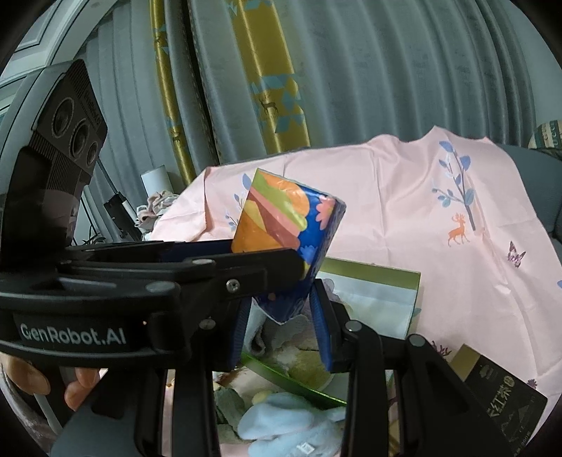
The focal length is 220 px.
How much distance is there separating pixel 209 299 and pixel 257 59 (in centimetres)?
101.3

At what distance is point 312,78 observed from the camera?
74.5cm

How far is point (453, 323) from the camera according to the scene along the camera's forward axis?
0.709 feet

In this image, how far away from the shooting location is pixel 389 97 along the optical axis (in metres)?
0.678

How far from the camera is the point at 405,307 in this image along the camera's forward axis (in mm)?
276

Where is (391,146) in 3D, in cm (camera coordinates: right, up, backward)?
(27.5, 21.1, -46.3)

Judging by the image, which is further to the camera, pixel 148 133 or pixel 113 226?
pixel 113 226

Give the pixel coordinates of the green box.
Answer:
(415, 291)

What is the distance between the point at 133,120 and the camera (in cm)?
105.4

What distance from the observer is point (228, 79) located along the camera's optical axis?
832 millimetres

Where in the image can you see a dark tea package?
(499, 396)

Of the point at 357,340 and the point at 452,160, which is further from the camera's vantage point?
the point at 452,160

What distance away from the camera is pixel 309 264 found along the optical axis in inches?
3.90

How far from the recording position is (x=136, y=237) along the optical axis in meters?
1.168

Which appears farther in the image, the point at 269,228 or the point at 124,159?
the point at 124,159

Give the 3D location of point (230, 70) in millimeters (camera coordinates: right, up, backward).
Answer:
(-247, 770, -812)

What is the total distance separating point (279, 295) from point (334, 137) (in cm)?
87.8

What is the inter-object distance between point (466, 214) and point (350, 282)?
0.316 metres

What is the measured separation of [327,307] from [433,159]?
20.02 inches
